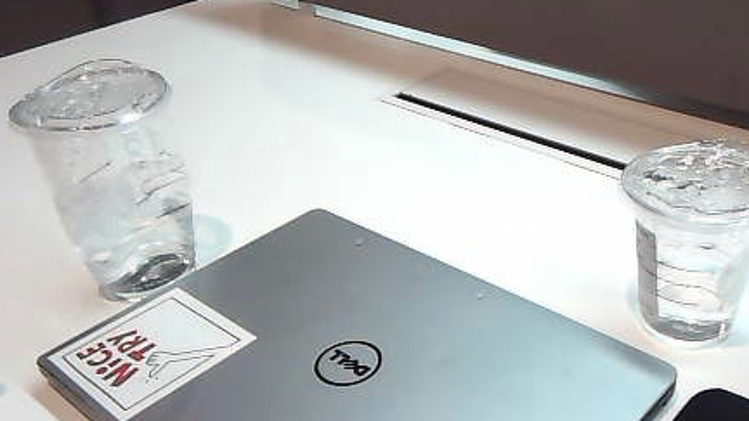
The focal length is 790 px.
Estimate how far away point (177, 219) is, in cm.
56.3
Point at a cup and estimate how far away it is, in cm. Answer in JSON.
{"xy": [106, 175], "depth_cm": 50.6}
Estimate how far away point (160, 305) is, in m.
0.526
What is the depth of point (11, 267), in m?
0.608
